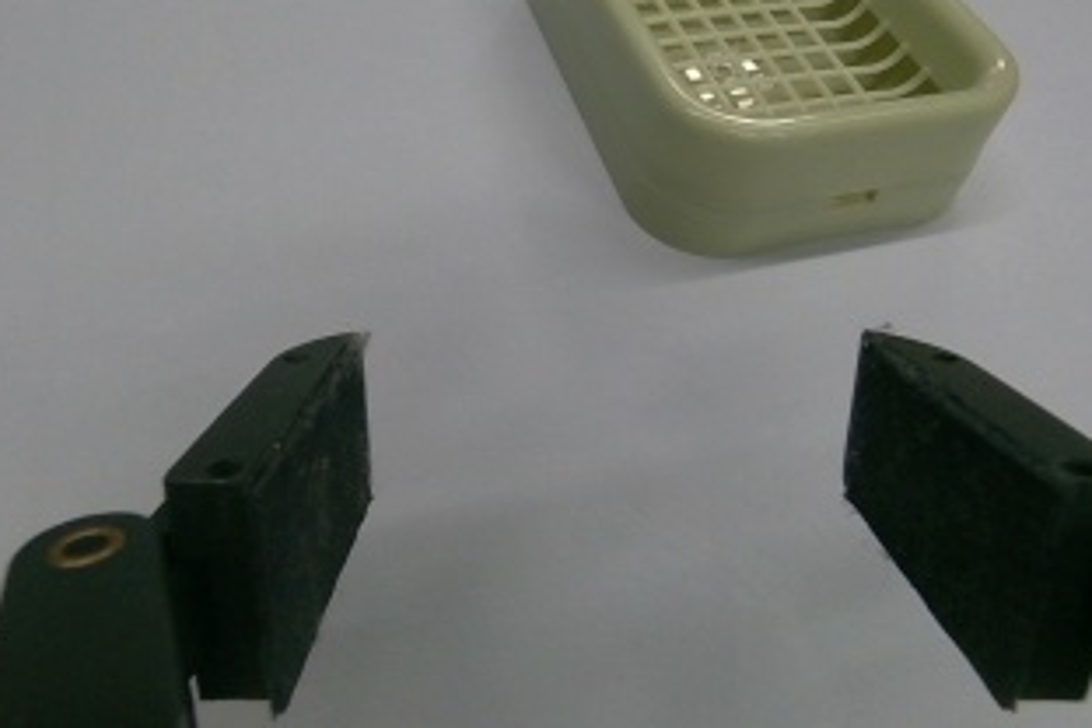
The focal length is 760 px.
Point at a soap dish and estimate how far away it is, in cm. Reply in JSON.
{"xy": [792, 82], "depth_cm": 18.2}
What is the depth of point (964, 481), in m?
0.08
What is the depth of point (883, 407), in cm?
9.0
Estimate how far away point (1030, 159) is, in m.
0.20
